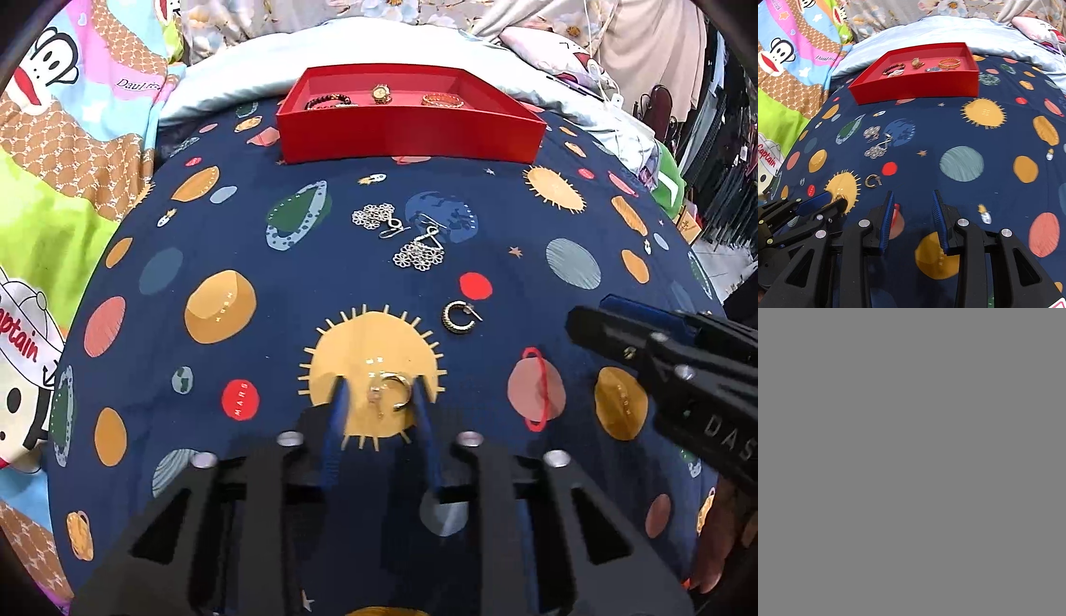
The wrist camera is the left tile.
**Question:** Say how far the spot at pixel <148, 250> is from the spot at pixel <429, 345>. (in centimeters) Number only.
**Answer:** 21.6

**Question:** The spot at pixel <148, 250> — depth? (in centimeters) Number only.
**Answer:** 17.2

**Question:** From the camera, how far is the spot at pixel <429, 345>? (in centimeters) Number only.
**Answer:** 13.8

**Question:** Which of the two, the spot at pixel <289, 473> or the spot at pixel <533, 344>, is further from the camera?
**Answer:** spot at pixel <533, 344>

